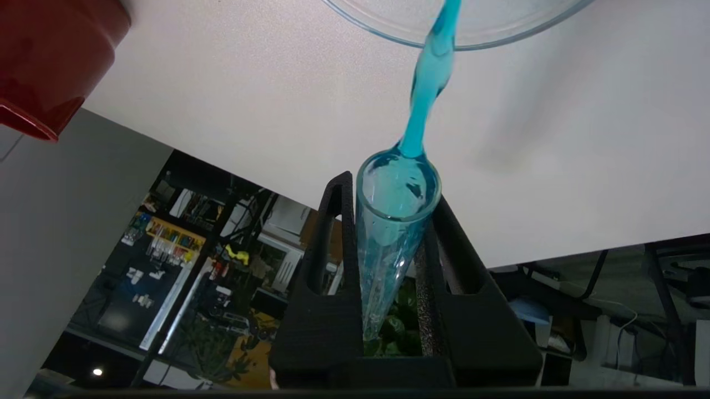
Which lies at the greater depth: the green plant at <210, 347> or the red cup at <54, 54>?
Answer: Between the green plant at <210, 347> and the red cup at <54, 54>, the object deeper in the scene is the green plant.
